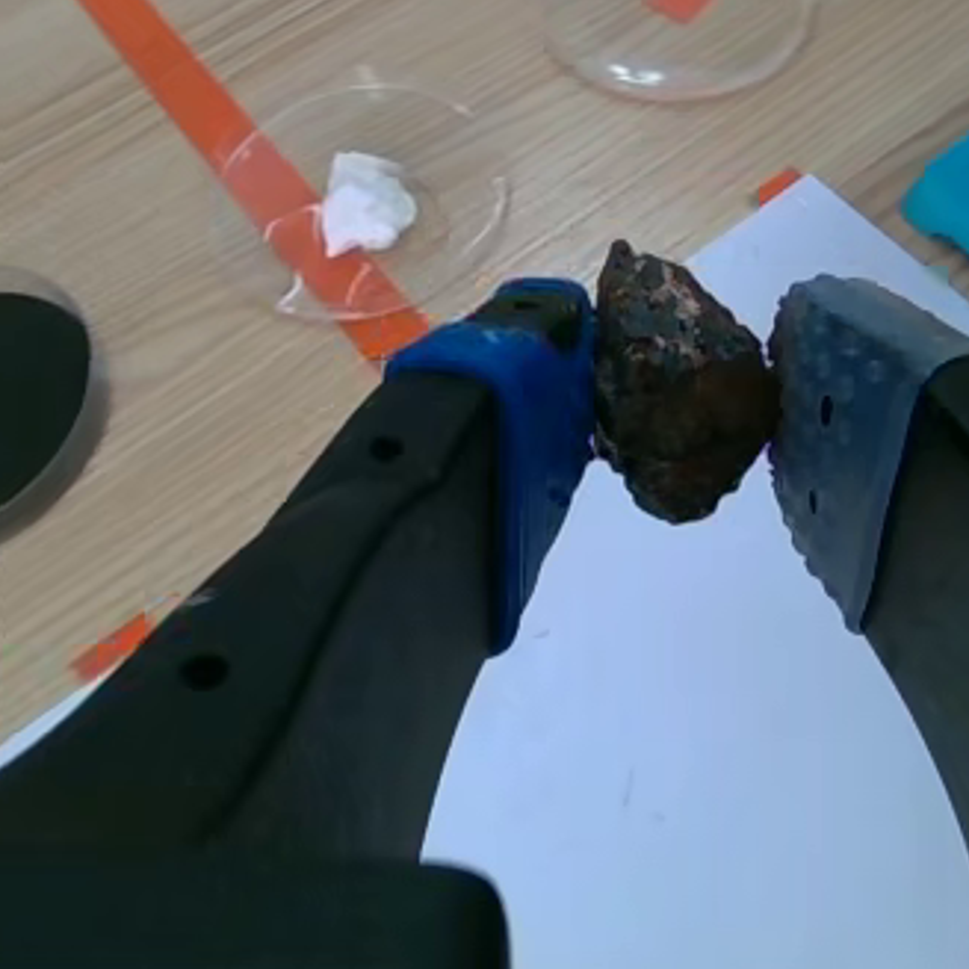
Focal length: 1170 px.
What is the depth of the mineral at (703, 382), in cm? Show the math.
Physical size ~ 2.1 cm
Opposite edges: (595, 382), (775, 382)
Apparent size = 775 - 595 = 180 px
Depth = focal length * physical size / apparent size = 1170 * 2.1 / 180 = 13.7 cm
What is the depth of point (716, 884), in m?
0.243
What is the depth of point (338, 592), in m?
0.083
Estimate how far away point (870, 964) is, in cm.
23.3
